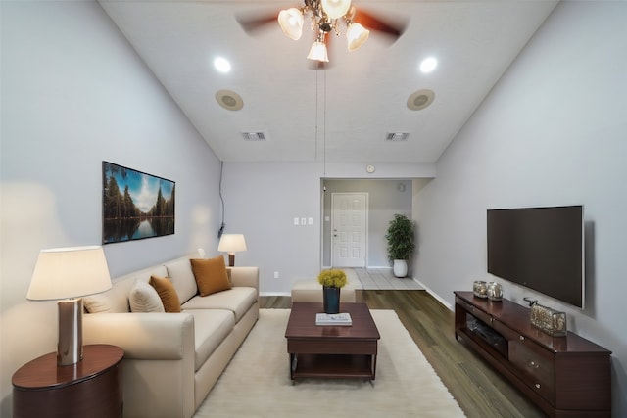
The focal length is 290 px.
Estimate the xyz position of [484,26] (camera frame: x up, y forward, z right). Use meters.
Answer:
(1.59, 2.54, 1.49)

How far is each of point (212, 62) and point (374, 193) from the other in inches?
204

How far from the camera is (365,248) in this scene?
23.9ft

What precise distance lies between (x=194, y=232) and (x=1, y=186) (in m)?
2.47

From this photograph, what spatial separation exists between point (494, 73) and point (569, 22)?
2.56 ft

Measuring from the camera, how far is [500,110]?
10.0 feet

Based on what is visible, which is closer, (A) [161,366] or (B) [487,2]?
(A) [161,366]

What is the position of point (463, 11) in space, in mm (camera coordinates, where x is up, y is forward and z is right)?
(1640, 2408, 1246)

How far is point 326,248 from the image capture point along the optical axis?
289 inches

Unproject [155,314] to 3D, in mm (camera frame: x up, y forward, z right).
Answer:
(-660, 1813, -987)

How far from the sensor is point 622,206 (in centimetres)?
182

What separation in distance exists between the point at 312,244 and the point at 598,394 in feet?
11.8

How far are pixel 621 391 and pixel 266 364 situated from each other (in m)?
2.44

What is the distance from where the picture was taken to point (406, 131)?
4020 millimetres

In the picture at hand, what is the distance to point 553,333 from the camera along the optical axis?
200 centimetres

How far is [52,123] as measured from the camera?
6.16 feet

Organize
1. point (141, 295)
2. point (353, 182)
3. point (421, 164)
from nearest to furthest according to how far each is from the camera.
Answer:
1. point (141, 295)
2. point (421, 164)
3. point (353, 182)

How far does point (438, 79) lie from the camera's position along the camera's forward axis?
3109mm

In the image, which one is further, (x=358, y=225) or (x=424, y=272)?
(x=358, y=225)

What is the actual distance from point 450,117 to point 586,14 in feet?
5.40

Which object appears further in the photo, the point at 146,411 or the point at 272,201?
the point at 272,201

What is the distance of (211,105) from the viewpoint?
3537 millimetres

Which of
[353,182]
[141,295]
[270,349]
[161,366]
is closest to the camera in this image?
[161,366]
